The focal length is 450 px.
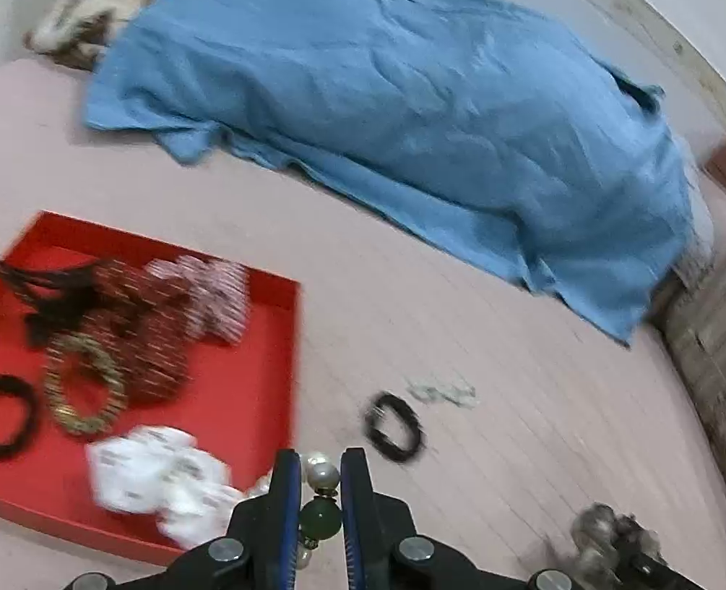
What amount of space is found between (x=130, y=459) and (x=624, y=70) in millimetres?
1088

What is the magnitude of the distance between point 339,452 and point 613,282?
0.61 meters

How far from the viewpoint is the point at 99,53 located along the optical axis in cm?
52.1

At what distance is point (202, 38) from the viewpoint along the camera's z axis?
1.703ft

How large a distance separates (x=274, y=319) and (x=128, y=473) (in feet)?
0.66

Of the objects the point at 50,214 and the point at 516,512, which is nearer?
the point at 50,214

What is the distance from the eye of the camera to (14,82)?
48.4 centimetres

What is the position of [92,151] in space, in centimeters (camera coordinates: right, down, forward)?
(-31.4, -18.1, 43.7)

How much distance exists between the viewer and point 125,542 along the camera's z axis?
0.537 ft

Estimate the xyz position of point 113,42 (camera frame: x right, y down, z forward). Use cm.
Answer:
(-35.1, -38.7, 50.1)

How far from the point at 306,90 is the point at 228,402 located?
428mm

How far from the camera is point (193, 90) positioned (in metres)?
0.52

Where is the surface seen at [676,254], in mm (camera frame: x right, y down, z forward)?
(574, -90, 663)

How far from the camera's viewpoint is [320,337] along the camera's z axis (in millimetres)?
379

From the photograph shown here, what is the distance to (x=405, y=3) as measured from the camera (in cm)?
66.8

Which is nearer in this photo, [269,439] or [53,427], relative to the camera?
[53,427]

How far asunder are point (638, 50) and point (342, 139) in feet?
2.44

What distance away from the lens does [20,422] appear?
0.20 m

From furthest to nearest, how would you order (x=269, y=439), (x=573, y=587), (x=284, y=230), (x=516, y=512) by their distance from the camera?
(x=284, y=230)
(x=516, y=512)
(x=269, y=439)
(x=573, y=587)

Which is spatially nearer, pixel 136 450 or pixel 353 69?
pixel 136 450

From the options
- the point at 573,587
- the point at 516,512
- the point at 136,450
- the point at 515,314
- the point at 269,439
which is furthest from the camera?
the point at 515,314

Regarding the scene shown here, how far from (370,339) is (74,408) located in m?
0.26

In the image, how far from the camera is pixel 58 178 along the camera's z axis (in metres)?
0.38
